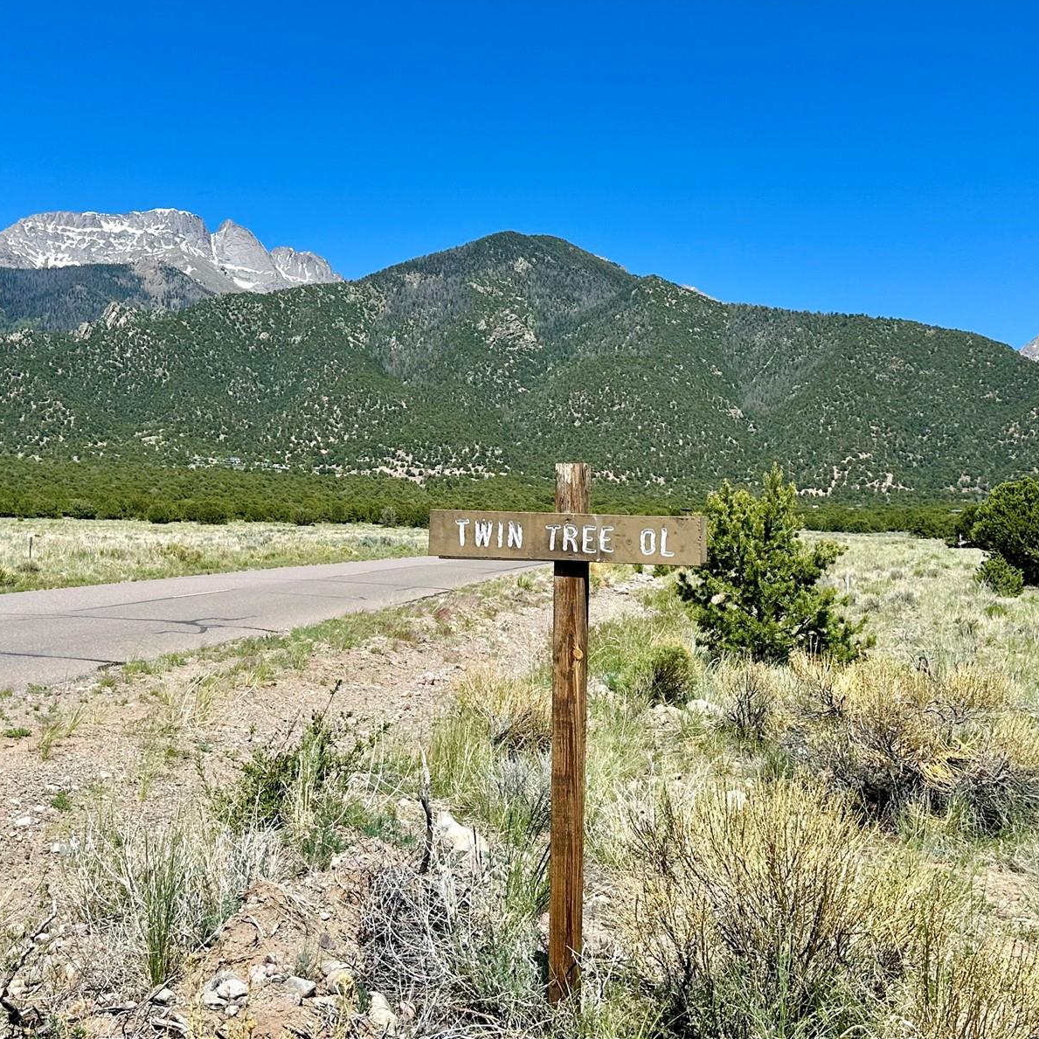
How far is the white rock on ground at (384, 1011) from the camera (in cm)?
299.8
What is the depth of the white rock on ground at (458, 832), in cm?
444.9
